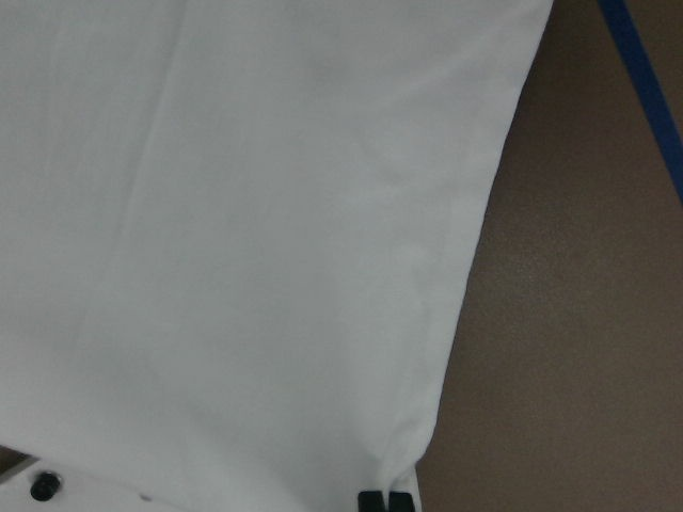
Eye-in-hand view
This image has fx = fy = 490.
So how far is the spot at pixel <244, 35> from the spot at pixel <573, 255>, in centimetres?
16.9 centimetres
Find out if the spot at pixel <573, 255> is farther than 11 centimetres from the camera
yes
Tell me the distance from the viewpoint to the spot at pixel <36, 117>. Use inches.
7.5 inches
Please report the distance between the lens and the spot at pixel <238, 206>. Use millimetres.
202 millimetres
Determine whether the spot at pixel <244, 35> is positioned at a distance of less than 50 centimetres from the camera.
yes
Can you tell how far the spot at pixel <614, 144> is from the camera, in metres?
0.214 metres
